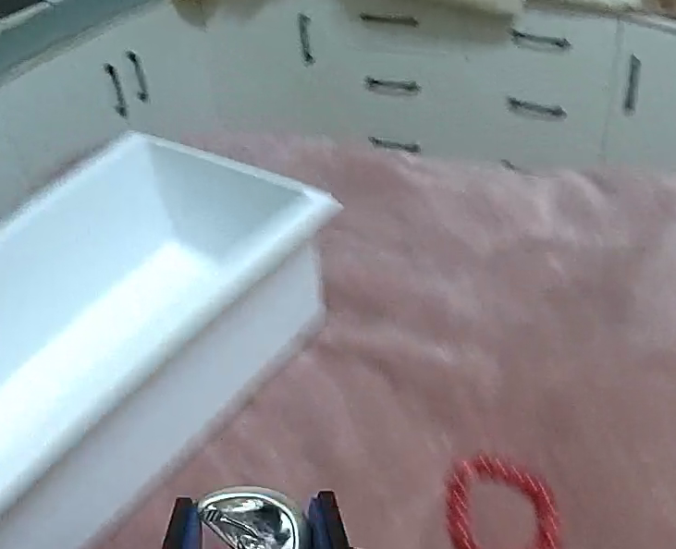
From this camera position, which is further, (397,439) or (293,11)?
(293,11)

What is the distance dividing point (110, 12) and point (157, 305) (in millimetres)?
1134

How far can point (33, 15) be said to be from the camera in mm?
1485

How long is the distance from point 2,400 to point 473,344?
0.323 m

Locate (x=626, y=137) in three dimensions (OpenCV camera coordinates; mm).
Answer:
(687, -345, 1201)

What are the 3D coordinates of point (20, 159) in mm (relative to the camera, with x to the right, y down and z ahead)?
(-621, -254, 1000)

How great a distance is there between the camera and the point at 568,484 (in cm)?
26.9

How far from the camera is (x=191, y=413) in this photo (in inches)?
11.61

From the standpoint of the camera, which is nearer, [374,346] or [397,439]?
[397,439]

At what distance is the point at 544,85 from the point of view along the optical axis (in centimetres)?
122.1

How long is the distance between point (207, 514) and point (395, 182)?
377 mm

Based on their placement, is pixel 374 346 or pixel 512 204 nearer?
pixel 374 346

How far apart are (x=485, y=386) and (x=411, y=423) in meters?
0.049

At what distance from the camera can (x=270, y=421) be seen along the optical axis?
32.0 centimetres

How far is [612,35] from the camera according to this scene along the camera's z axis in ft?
3.512

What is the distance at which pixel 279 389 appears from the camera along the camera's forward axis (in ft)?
1.107

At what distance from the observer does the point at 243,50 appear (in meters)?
1.461

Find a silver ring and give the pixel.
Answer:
[258,539]
